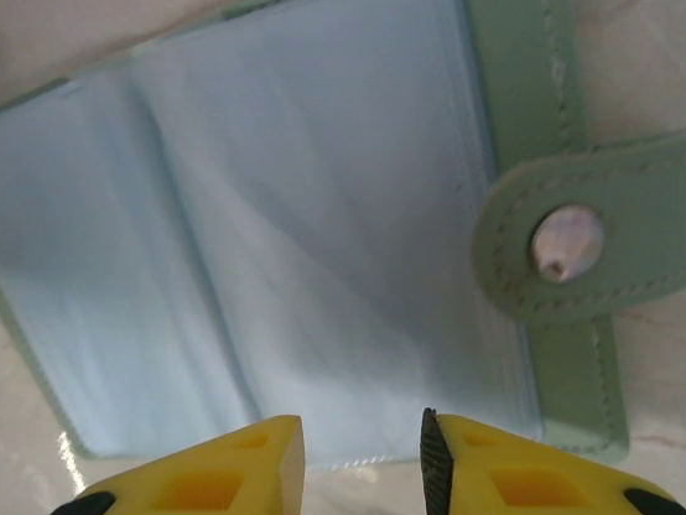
- Tell me how far into the scene the card holder at column 276, row 230 sits, measured from the camera. (Unit: centimetres)
- 10.0cm.
- Which one is farther, camera-wise: point column 452, row 55 or point column 338, row 405?
- Point column 338, row 405.
- please estimate depth for point column 583, row 138
(Unit: centimetres)
- 8.0cm.
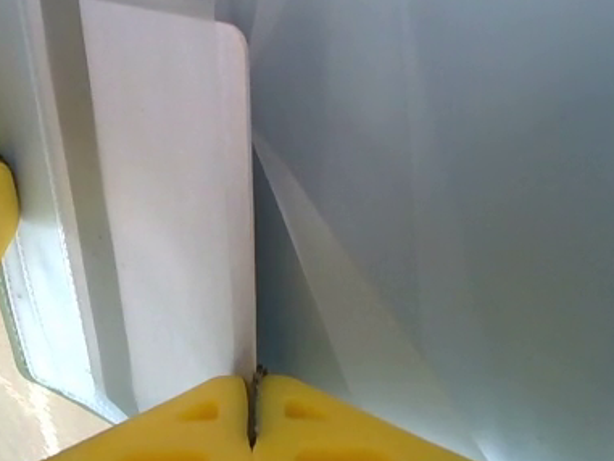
- Tell me how far into the scene point column 355, row 128 sits, measured from the camera. (Unit: centimetres)
- 8.9cm.
- Which one is farther, camera-wise: point column 28, row 210 or point column 207, row 295?
- Point column 28, row 210.
- please estimate depth for point column 199, row 189
(Unit: centimetres)
- 9.5cm.
